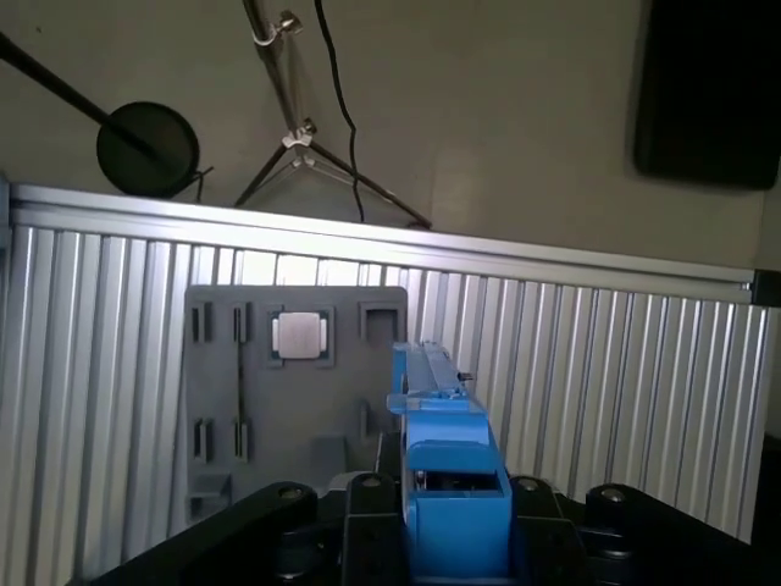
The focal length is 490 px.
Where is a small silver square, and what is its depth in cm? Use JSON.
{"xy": [297, 335], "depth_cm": 44.1}
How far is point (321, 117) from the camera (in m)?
1.242
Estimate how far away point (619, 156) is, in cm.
135.8
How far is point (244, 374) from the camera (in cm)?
44.7
